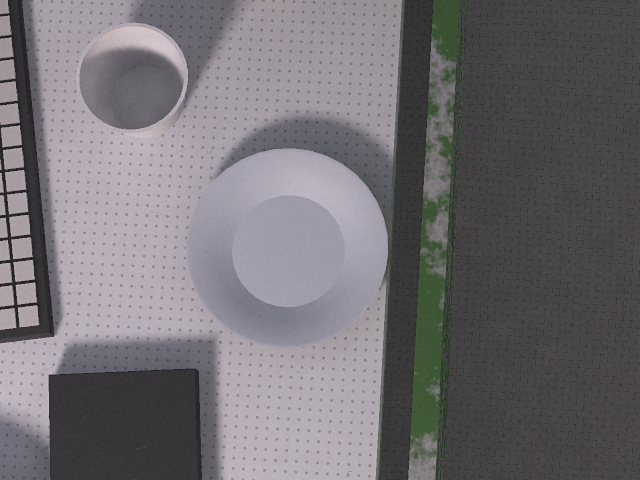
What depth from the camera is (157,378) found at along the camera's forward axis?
70.23 inches

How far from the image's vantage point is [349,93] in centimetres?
183.6

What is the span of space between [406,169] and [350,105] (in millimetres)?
695

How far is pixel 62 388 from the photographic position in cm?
178.7

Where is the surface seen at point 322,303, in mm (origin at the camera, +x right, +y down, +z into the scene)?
(2, 52, 1802)

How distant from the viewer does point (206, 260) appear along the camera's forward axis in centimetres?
180.6

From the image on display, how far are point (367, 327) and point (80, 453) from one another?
0.835ft

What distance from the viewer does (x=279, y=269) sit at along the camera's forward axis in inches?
71.31

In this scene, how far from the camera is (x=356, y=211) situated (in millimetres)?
1806

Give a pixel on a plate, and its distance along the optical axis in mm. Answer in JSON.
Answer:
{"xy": [287, 248], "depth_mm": 1814}

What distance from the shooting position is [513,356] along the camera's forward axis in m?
2.48

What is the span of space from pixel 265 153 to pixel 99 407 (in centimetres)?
24.8

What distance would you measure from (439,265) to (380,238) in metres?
0.14

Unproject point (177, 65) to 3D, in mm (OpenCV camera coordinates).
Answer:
(-116, -142, 1795)

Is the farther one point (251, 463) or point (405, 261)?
point (405, 261)

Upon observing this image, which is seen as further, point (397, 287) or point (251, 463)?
point (397, 287)

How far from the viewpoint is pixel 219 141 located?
1836 millimetres
